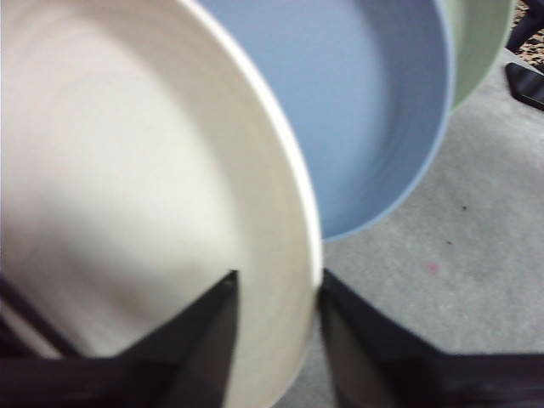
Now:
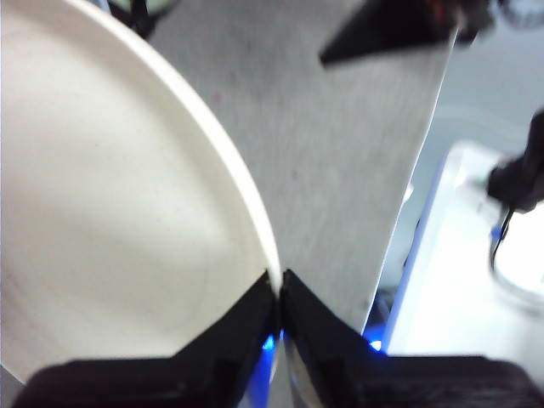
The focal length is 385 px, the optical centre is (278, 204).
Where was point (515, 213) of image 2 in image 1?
out of view
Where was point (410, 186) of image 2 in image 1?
out of view
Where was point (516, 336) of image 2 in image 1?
out of view
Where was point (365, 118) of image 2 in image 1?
out of view
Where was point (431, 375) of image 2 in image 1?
on the gripper
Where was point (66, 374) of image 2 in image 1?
on the gripper
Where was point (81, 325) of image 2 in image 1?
out of view
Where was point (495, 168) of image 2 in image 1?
out of view
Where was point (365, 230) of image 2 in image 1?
out of view
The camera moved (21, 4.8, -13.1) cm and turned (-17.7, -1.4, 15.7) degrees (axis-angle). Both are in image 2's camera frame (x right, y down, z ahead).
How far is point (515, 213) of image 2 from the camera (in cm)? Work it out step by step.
Match in image 1: out of view, so can't triangulate
Depth by eye ~ 45.2 cm
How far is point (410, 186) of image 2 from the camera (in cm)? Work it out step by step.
Match in image 1: out of view, so can't triangulate
Depth by eye ~ 45.3 cm
